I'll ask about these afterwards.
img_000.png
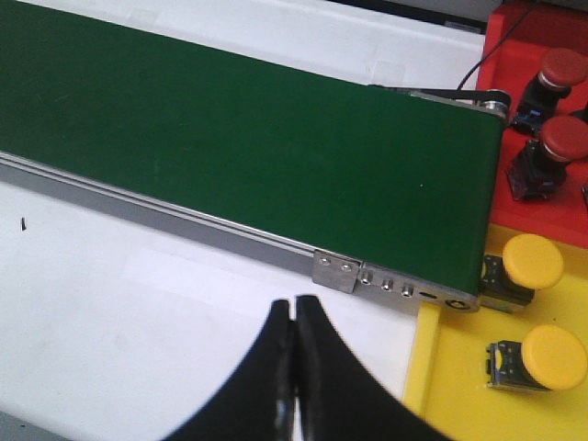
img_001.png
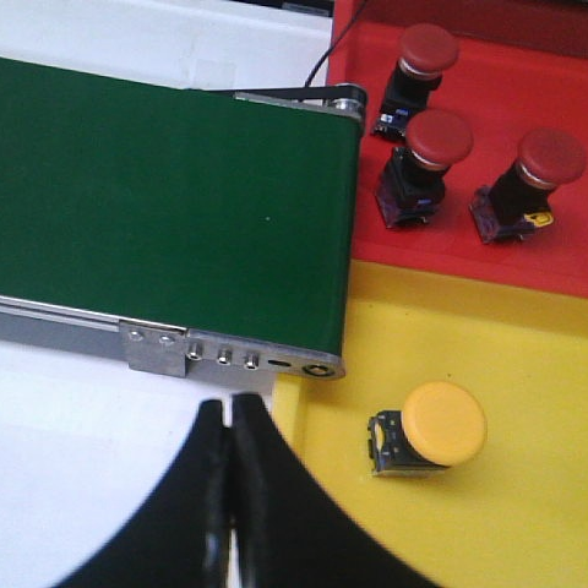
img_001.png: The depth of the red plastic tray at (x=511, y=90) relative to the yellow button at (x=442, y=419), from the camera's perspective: farther.
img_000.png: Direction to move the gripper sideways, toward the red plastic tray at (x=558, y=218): right.
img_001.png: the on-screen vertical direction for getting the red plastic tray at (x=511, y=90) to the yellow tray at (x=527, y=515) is down
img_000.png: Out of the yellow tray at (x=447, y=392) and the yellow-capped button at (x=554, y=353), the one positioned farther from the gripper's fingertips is the yellow tray.
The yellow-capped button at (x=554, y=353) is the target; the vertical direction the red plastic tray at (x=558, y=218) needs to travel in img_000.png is down.
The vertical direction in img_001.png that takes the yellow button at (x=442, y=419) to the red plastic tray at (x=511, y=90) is up.
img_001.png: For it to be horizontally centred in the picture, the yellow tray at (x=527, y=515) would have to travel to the left.
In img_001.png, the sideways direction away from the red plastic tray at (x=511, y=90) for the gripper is left.
